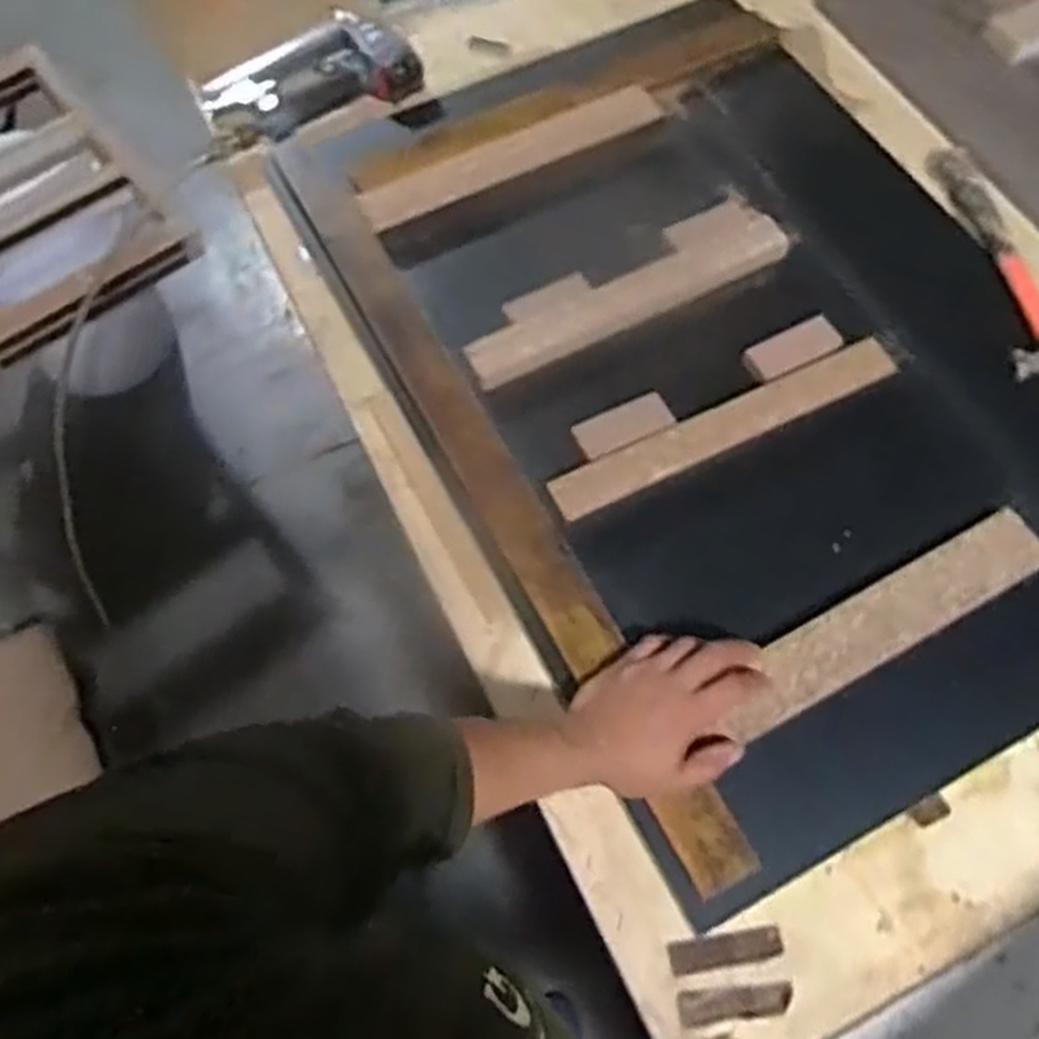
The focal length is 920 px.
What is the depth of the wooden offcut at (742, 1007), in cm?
59.9
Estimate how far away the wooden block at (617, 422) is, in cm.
75.8
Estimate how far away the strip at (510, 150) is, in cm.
89.5
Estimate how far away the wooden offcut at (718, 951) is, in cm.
61.0
